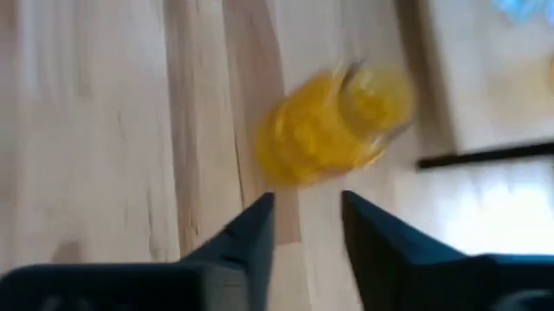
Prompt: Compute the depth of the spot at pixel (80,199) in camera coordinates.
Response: I'd estimate 0.177 meters.

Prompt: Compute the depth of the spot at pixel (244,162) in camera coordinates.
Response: I'd estimate 0.210 meters.

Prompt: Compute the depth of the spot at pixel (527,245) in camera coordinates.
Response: I'd estimate 0.275 meters.

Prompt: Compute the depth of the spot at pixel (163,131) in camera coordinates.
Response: I'd estimate 0.197 meters.

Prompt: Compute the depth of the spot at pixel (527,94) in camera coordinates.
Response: I'd estimate 0.240 meters.

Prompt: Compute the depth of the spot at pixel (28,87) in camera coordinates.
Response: I'd estimate 0.178 meters.

